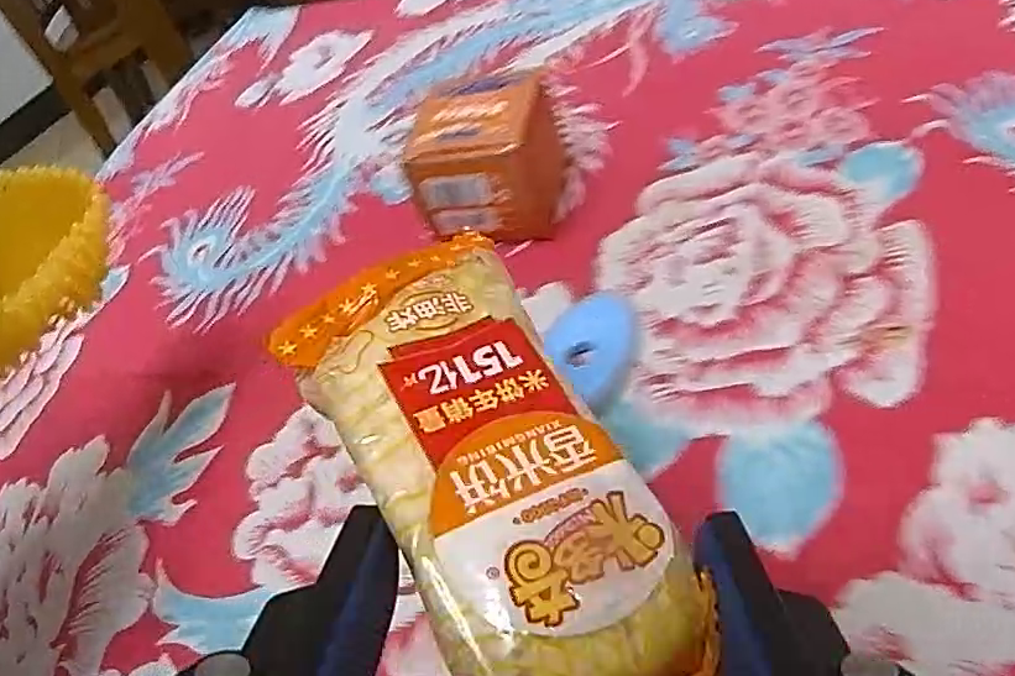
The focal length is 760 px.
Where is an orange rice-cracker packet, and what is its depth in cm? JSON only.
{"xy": [564, 593], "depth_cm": 10.2}
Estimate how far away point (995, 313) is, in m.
0.203
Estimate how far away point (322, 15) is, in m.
0.471
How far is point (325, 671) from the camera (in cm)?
7.9
